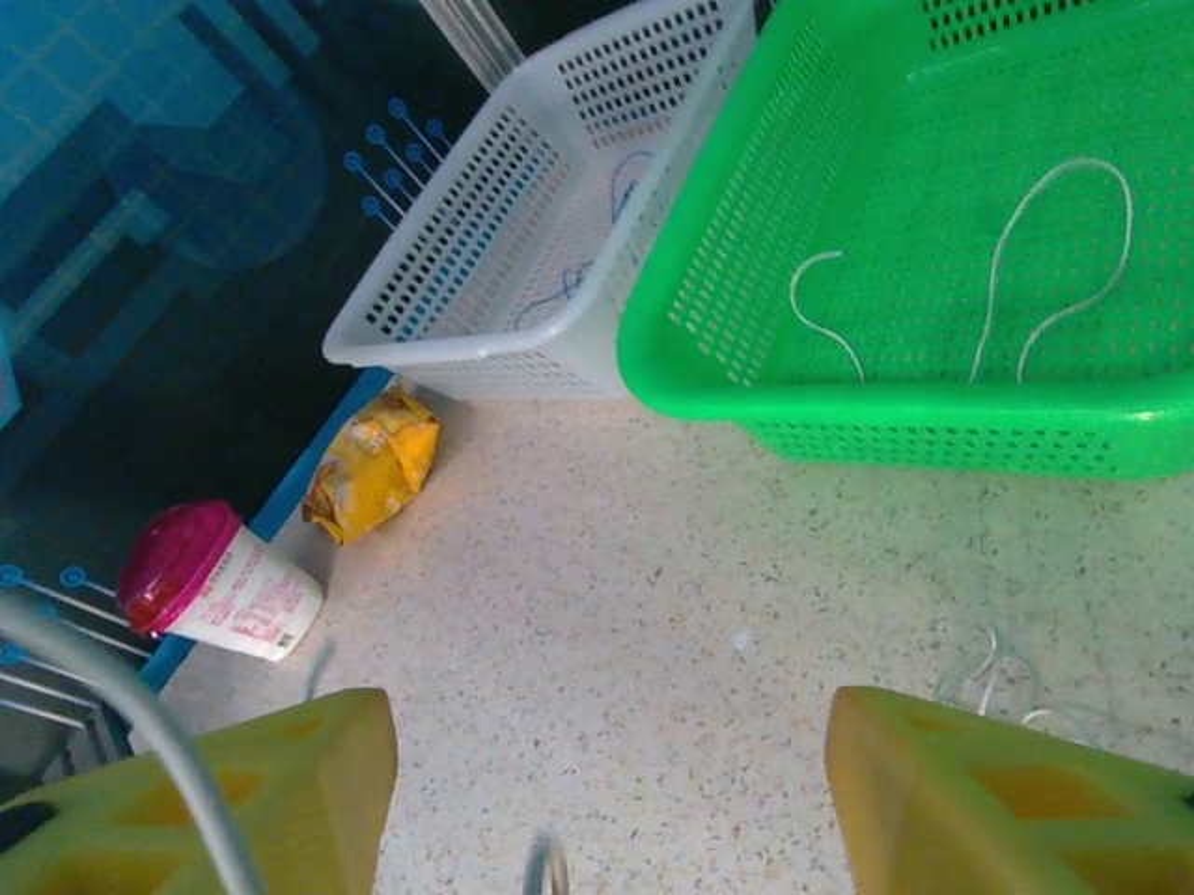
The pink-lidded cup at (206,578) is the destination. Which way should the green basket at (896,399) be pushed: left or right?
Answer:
Left.
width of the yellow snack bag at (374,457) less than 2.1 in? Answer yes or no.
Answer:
No.
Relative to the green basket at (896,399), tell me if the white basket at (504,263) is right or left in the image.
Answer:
Left.
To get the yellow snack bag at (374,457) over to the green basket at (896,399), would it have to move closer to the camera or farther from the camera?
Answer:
Closer.
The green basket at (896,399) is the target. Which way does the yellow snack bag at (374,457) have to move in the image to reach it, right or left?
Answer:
Right.
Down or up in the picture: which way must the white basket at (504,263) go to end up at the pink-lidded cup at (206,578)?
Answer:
Down.
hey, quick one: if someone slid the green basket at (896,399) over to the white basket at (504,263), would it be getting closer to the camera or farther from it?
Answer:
Farther.
